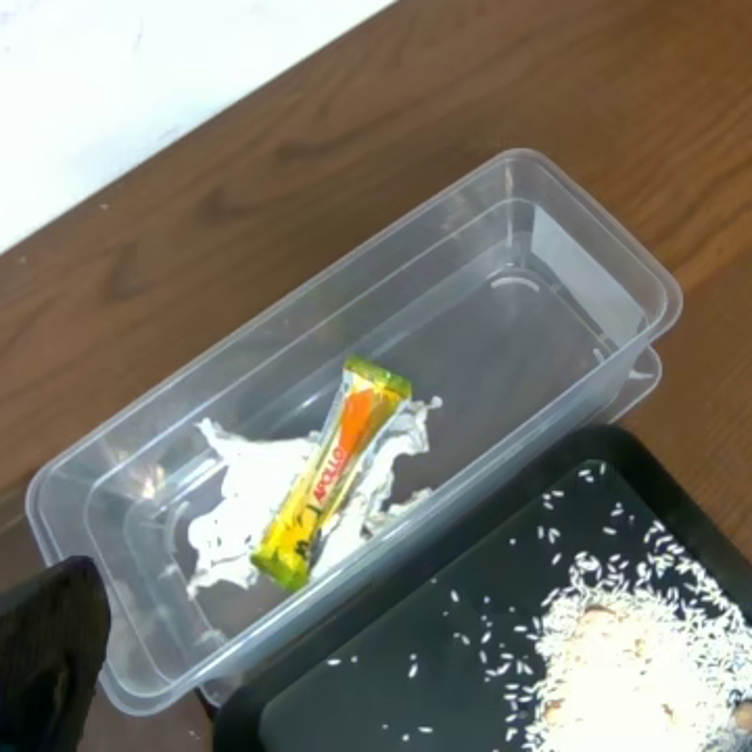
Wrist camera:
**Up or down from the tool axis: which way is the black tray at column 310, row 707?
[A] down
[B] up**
A

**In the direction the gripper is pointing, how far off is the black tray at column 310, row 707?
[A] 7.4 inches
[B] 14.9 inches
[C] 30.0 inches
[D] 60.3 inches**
A

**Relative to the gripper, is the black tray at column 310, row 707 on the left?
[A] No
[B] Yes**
B

